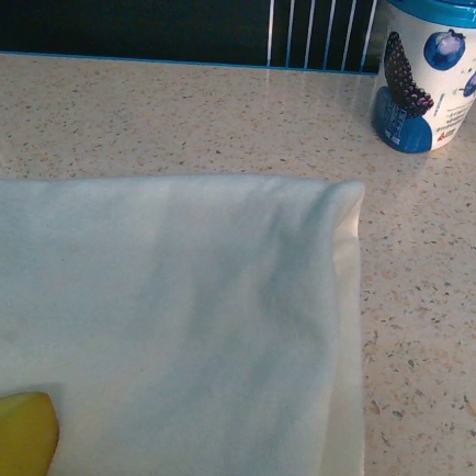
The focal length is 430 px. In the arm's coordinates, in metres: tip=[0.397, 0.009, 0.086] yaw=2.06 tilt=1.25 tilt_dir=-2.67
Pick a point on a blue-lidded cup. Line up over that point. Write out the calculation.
Blue-lidded cup: pixel (435, 71)
Spot straight below the gripper: (265, 419)
Error right in the picture ≈ 0.100 m
Error up in the picture ≈ 0.220 m
Picture right, in the arm's axes = (cos(yaw), sin(yaw)) = (cos(2.06), sin(2.06)) = (-0.470, 0.883)
Picture up, in the arm's axes = (-sin(yaw), cos(yaw)) = (-0.883, -0.470)
Move = error right × picture right + error up × picture up = 0.100 × (-0.470, 0.883) + 0.220 × (-0.883, -0.470) = (-0.241, -0.015) m
New position = tip + move = (0.397, 0.009) + (-0.241, -0.015) = (0.156, -0.006) m
Distance to move = √((-0.241)² + (-0.015)²) = 0.241 m
Lined up before moving (within 0.02 m)? 0.241 ≥ 0.02, so no
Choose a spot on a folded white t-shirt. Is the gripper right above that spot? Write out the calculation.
Folded white t-shirt: pixel (129, 328)
Spot straight below the gripper: (265, 419)
Error right in the picture ≈ -0.033 m
Error up in the picture ≈ 0.017 m
Picture right, in the arm's axes = (cos(yaw), sin(yaw)) = (cos(2.06), sin(2.06)) = (-0.470, 0.883)
Picture up, in the arm's axes = (-sin(yaw), cos(yaw)) = (-0.883, -0.470)
Move = error right × picture right + error up × picture up = -0.033 × (-0.470, 0.883) + 0.017 × (-0.883, -0.470) = (0.000, -0.037) m
New position = tip + move = (0.397, 0.009) + (0.000, -0.037) = (0.397, -0.028) m
Distance to move = √(0.000² + (-0.037)²) = 0.037 m
Lined up (within 0.02 m)? 0.037 ≥ 0.02, so no
